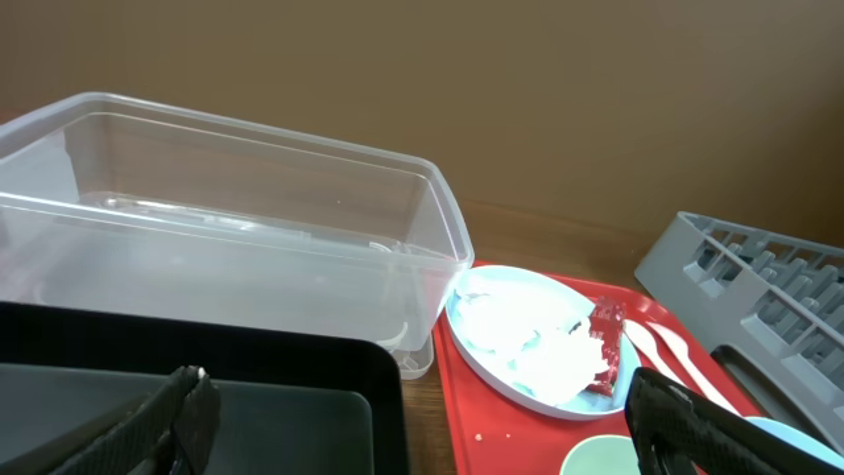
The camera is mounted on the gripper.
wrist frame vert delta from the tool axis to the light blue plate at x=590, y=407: 202 mm down
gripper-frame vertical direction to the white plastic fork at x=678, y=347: Down
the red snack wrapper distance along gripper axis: 274 mm
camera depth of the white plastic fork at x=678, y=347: 446 mm
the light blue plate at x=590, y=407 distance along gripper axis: 180 mm
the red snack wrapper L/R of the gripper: Right
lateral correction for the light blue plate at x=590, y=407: 135 mm to the right
